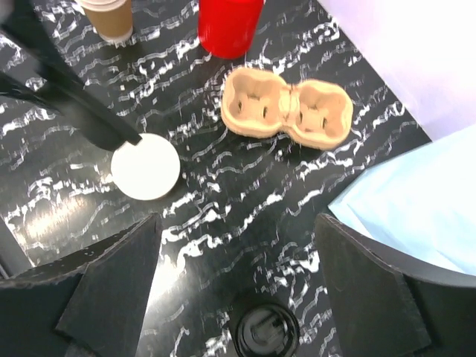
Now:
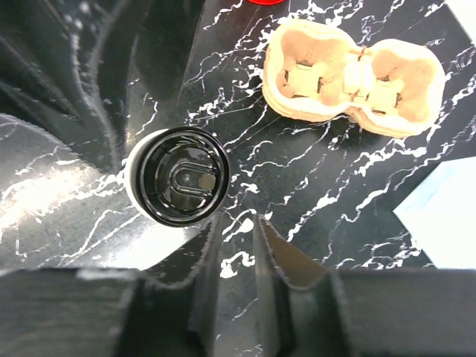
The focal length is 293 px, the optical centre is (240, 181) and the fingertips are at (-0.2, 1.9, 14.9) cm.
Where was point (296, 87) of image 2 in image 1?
[247, 113]
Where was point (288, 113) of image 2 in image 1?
[239, 131]
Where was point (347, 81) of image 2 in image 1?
[280, 108]
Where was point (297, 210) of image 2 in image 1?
[250, 205]
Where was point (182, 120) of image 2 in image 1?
[164, 138]
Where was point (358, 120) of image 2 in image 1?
[292, 136]
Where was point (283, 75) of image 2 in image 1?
[237, 105]
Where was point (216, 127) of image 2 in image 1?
[189, 143]
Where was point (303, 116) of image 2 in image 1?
[249, 133]
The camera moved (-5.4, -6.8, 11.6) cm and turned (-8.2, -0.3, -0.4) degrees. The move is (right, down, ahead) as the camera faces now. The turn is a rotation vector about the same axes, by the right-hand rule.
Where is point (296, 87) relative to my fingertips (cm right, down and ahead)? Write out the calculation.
In image 1: (247, 113)
Lens distortion: small
Without the rotation = (247, 113) rotated by (8.2, 0.3, 0.4) degrees = (250, 67)
Disparity in x = 250 - 296 = -46 px
Pixels from centre = 250 - 240 = 10 px
Depth = (focal length × move right - pixels from centre × move ahead) / disparity = (293 × (-5.4) - 10 × 11.6) / (-46) = (-1582.2 - 116) / (-46) = -1698.2 / (-46) = 36.9 cm
Right of the camera = (x - centre x) × depth / focal length = (296 - 240) × 36.9 / 293 = 7.1 cm
Down from the camera = (y - centre y) × depth / focal length = (87 - 181) × 36.9 / 293 = -11.8 cm
From the fingertips = (right, down, depth) - fingertips = (7.1, -11.8, 36.9) - (-0.2, 1.9, 14.9) = (7.3, -13.7, 22.0) cm
Is that point where the fingertips would close? no
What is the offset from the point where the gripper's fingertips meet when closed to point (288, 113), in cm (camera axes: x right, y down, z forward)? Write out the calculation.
In image 1: (239, 131)
Lens distortion: small
Without the rotation = (239, 131) rotated by (8.2, 0.3, 0.4) degrees = (241, 86)
Disparity in x = 241 - 288 = -47 px
Pixels from centre = 241 - 240 = 1 px
Depth = (focal length × move right - pixels from centre × move ahead) / disparity = (293 × (-5.4) - 1 × 11.6) / (-47) = (-1582.2 - 11.6) / (-47) = -1593.8 / (-47) = 33.9 cm
Right of the camera = (x - centre x) × depth / focal length = (288 - 240) × 33.9 / 293 = 5.6 cm
Down from the camera = (y - centre y) × depth / focal length = (113 - 181) × 33.9 / 293 = -7.9 cm
From the fingertips = (right, down, depth) - fingertips = (5.6, -7.9, 33.9) - (-0.2, 1.9, 14.9) = (5.8, -9.8, 19.0) cm
Is that point where the fingertips would close? no
